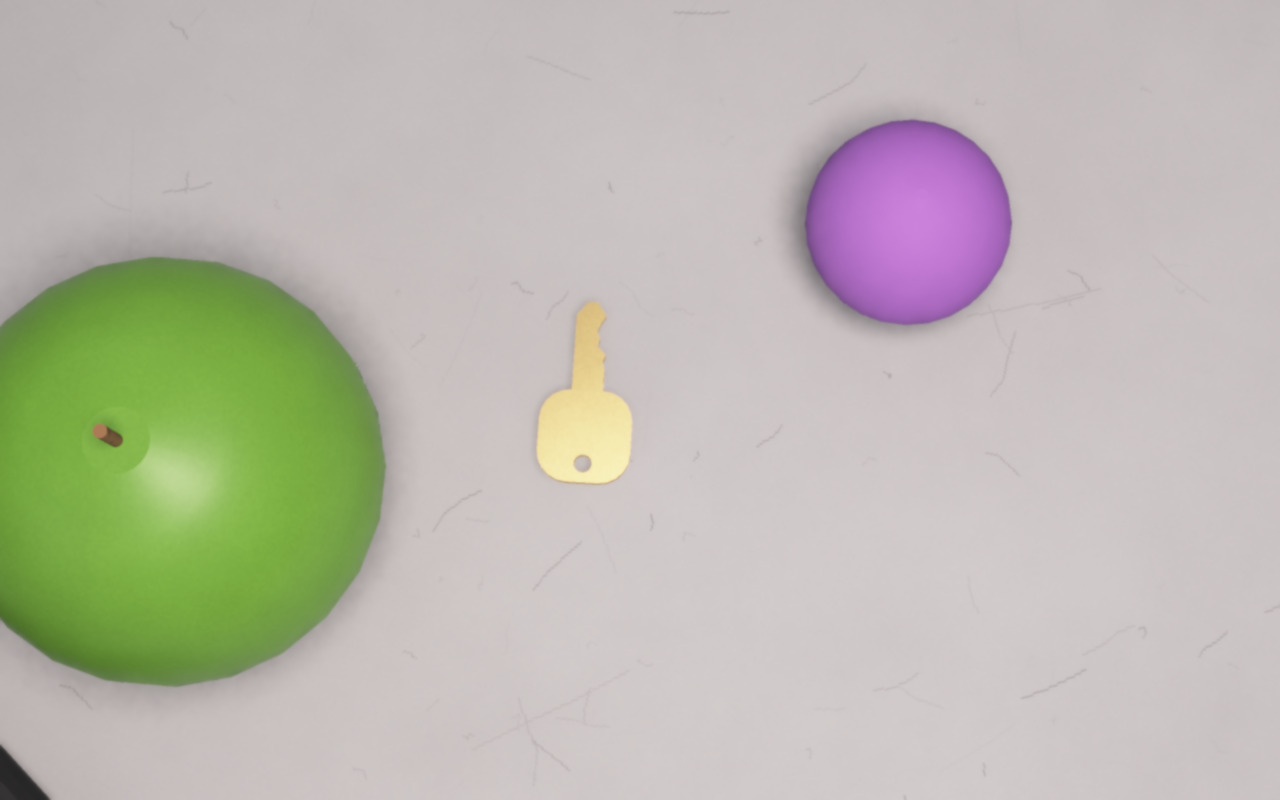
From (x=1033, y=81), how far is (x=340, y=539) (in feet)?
0.62

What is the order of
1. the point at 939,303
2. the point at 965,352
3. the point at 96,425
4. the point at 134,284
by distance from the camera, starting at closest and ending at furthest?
the point at 96,425 < the point at 134,284 < the point at 939,303 < the point at 965,352

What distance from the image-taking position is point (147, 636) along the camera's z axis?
1.125ft

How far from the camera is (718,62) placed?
428 mm

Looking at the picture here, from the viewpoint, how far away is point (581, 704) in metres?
0.40

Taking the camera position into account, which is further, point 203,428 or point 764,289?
point 764,289

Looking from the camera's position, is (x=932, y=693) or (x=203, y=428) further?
(x=932, y=693)

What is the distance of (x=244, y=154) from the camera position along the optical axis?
0.42 meters

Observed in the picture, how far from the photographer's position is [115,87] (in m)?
0.43

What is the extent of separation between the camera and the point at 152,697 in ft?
1.32

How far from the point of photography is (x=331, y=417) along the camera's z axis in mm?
353

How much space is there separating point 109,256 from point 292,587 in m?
0.11

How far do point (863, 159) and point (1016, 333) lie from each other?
0.196 feet

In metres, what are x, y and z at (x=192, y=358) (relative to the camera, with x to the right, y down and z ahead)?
(-0.080, -0.007, 0.341)

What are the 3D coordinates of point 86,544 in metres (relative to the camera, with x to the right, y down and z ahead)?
(-0.097, 0.025, 0.335)

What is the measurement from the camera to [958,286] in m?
0.39

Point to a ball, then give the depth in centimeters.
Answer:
(908,222), 37.8 centimeters

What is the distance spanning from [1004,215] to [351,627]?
16.2cm
